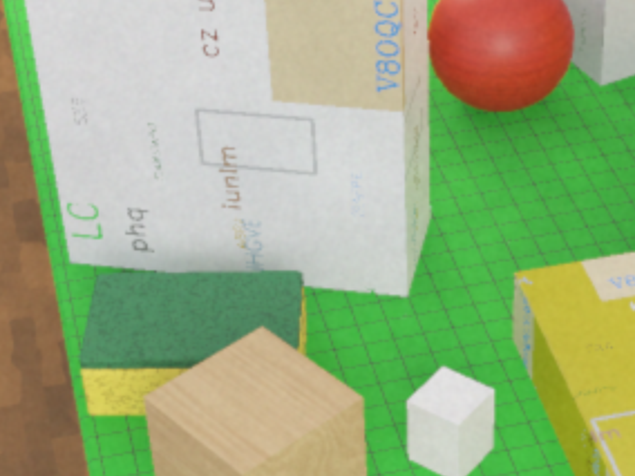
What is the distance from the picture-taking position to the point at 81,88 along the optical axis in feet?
2.464

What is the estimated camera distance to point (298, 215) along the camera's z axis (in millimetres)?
766

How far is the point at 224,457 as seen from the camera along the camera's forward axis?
627 millimetres

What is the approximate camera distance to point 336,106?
28.68 inches

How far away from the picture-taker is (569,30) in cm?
86.4

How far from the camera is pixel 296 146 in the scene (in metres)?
0.745

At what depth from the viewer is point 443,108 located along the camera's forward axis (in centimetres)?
89.5

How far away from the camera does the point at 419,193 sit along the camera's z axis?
0.784m

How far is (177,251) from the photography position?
79.2 cm
